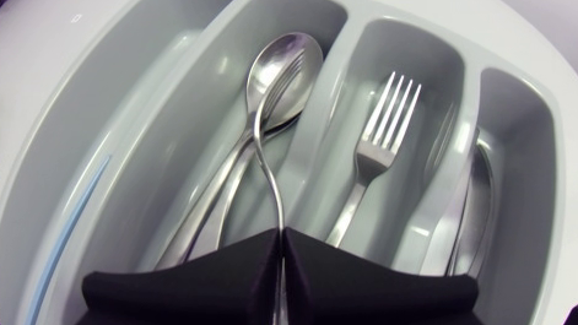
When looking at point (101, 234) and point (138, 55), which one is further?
point (138, 55)

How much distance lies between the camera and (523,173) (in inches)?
4.60

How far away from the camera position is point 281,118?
152mm

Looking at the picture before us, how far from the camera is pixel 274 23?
15.6 centimetres

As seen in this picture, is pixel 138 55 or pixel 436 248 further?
pixel 138 55

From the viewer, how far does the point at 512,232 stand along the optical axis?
10.9 centimetres

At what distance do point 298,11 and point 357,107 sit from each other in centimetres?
6.8

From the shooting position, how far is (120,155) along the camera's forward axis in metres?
0.105

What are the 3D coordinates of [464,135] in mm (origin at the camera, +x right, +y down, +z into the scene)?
(78, -12, 106)

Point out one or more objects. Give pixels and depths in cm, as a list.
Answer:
- fork (387, 114): 15.7 cm
- knife (474, 200): 13.7 cm
- spoon (285, 59): 15.5 cm

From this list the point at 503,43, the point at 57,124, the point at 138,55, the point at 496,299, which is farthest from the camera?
the point at 503,43

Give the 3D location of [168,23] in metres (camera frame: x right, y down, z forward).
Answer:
(-0.092, -0.107, 0.182)

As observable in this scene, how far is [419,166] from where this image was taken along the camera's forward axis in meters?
0.131

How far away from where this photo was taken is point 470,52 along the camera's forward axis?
0.116 metres

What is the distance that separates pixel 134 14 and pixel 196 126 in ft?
0.333

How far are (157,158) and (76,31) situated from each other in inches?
10.97

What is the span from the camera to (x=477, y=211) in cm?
13.5

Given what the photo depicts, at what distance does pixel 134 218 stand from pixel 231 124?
80mm
